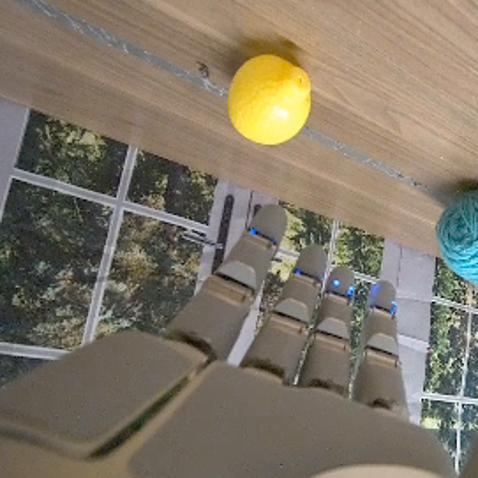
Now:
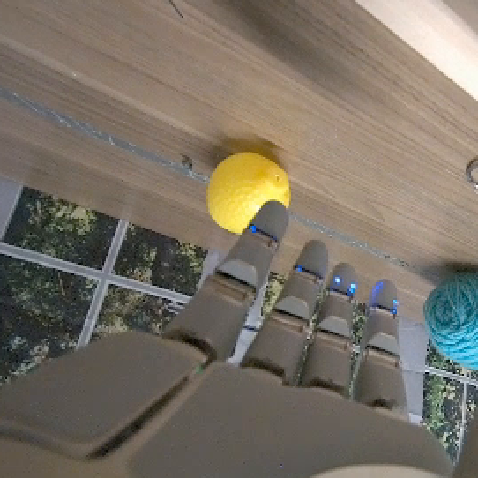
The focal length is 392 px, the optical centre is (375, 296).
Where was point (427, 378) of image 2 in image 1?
[434, 307]
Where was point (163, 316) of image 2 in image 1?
[179, 243]
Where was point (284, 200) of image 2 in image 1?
[304, 110]
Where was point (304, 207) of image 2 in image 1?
[320, 120]
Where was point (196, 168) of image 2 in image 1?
[212, 77]
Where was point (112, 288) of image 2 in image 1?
[127, 215]
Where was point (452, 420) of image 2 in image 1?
[457, 347]
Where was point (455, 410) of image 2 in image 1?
[461, 337]
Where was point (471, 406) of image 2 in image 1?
[476, 334]
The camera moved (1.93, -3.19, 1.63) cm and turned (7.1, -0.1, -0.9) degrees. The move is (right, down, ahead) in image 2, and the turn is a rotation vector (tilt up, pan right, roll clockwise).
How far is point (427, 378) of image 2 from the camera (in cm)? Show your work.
Match in image 1: (434, 307)
Lens distortion: small, but non-square pixels can throw off triangulation
Depth by eye ≈ 86.1 cm
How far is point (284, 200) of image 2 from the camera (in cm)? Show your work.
Match in image 1: (304, 110)
Lens distortion: small, but non-square pixels can throw off triangulation
Depth by eye ≈ 31.1 cm
